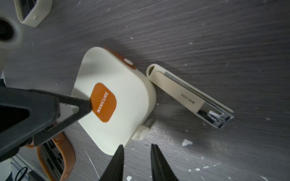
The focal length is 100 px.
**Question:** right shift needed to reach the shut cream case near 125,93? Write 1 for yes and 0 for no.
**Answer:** 0

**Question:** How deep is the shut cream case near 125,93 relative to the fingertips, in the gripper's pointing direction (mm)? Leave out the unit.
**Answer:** 32

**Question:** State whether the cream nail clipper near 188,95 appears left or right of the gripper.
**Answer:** right

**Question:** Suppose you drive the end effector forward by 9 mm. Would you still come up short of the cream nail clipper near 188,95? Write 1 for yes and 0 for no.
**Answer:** 1

